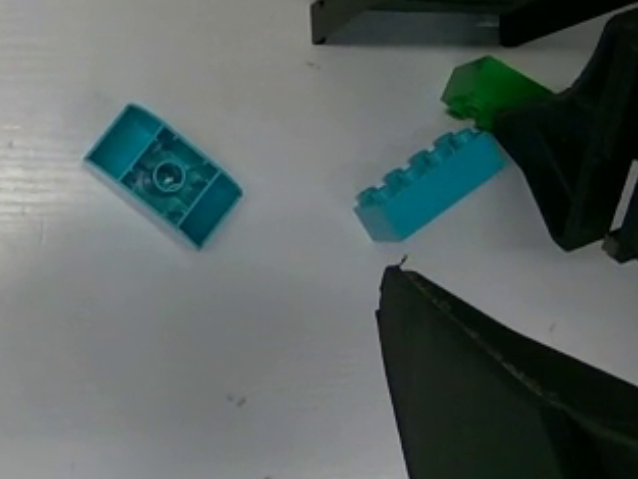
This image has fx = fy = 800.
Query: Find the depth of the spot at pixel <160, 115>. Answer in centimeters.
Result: I'd say 35.8 centimeters.
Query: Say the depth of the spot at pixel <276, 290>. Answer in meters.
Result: The camera is 0.378 meters from the spot at pixel <276, 290>.
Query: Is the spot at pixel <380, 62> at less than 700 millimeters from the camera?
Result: Yes
